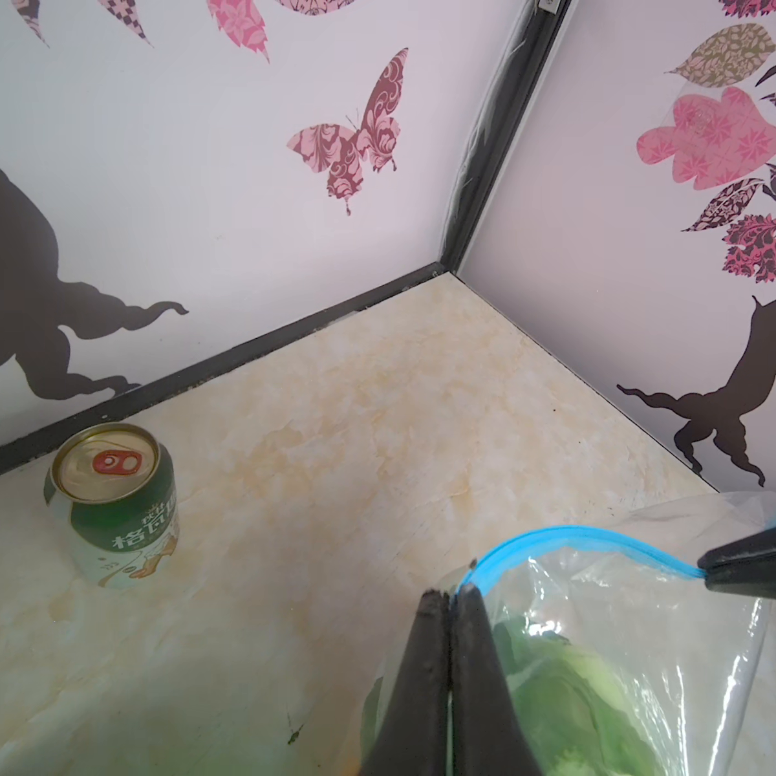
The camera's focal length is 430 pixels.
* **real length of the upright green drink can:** 11.2 cm.
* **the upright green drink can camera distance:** 25.4 cm.
